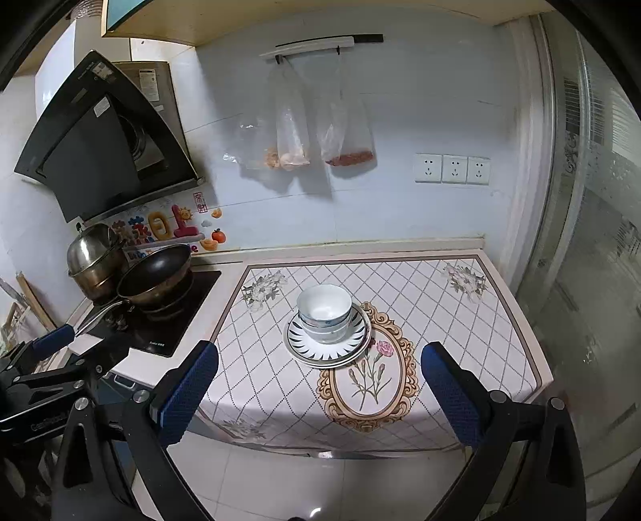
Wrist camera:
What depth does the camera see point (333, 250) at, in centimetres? Approximately 84.9 cm.
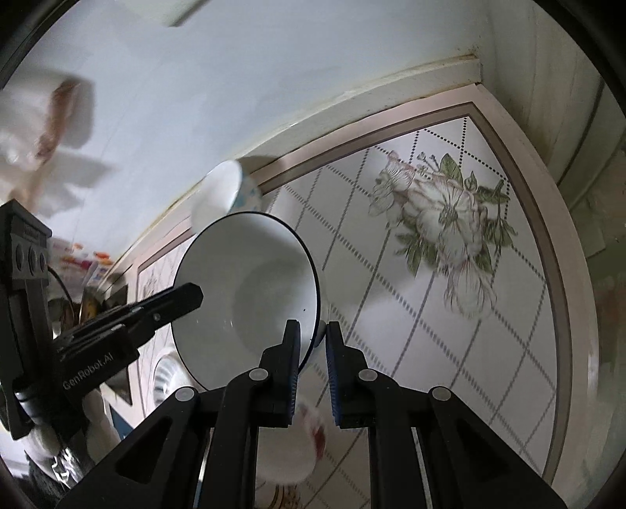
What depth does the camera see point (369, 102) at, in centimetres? Approximately 25.3 cm.
